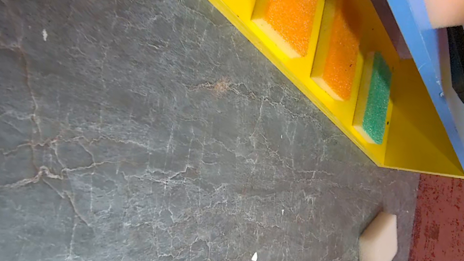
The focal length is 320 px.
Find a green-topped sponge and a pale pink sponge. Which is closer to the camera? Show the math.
Green-topped sponge: pixel (372, 108), depth: about 46.8 cm
Pale pink sponge: pixel (378, 244), depth: about 53.7 cm
Comparison: 46.8 < 53.7
Closer to the camera: green-topped sponge
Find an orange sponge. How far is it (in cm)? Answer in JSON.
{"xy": [288, 4], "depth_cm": 30.6}
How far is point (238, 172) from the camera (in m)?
0.310
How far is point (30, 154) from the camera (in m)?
0.181
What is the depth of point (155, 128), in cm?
24.0
